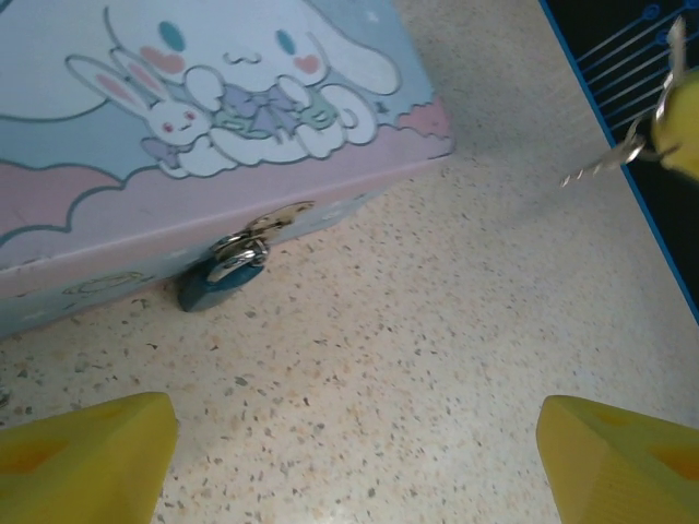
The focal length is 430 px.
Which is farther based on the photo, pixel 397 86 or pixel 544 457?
pixel 397 86

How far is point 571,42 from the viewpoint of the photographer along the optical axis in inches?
24.04

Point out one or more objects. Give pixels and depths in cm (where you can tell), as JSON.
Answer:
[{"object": "key", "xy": [606, 164]}, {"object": "padlock", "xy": [224, 274], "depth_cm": 13.4}]

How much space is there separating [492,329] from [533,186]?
0.542ft

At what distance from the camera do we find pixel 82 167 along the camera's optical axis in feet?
0.26

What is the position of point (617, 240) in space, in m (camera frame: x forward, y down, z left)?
(0.452, -0.022, -0.288)

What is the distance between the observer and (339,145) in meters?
0.12

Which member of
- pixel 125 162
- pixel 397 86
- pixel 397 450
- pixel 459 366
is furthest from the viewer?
pixel 459 366

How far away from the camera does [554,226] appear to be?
368 millimetres

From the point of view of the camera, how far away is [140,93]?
3.56 inches

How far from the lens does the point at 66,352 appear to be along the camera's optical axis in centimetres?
13.0

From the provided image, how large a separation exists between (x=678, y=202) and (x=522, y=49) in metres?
0.31

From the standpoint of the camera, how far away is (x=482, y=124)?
0.35 meters

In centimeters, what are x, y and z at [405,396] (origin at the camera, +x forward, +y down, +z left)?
(20.5, 6.5, -2.7)

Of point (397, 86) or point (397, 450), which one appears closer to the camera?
point (397, 86)

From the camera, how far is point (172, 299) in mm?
154

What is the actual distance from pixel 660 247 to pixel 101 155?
0.66 meters

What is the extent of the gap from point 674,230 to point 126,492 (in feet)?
2.31
